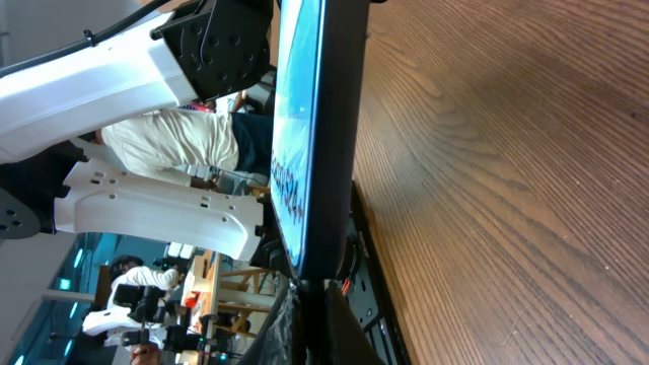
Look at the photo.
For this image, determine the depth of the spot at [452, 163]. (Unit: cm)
37.2
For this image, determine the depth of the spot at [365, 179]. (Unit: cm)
53.2
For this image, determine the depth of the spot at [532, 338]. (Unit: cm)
24.4
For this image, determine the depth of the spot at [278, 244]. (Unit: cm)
37.5
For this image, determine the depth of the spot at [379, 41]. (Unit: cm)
64.4
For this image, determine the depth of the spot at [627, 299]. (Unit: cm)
20.4
